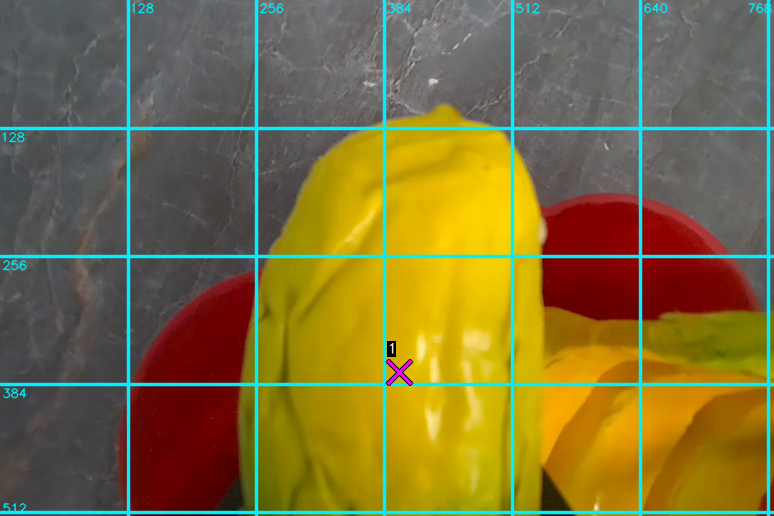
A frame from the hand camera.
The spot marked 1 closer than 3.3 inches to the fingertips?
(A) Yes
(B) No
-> A
